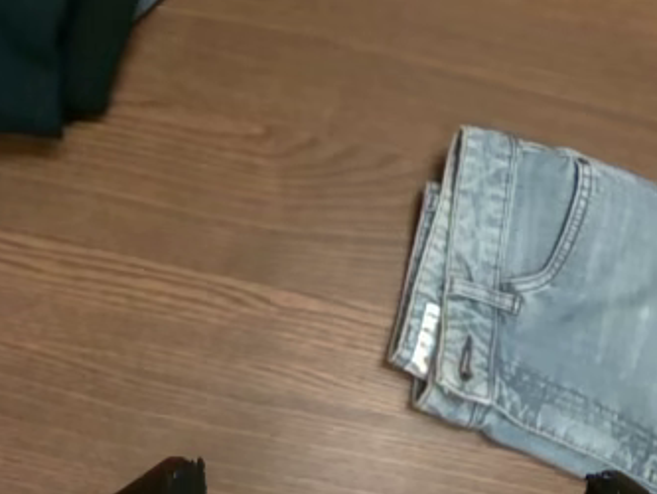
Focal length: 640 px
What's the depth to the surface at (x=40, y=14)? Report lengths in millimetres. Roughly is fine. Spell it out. four hundred sixteen millimetres
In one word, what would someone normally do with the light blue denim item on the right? Wear
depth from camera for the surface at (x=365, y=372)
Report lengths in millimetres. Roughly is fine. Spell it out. four hundred thirty-one millimetres
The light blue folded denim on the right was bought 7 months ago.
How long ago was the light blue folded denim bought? 7 months ago
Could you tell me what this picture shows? A folded pair of light blue jeans lies on a brown wood-grain surface, with some dark folded fabric in the top left corner and black gripper tips at the bottom edge.
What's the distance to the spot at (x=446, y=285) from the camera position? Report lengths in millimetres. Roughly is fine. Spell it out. four hundred twenty-seven millimetres
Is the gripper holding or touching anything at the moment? No, nothing
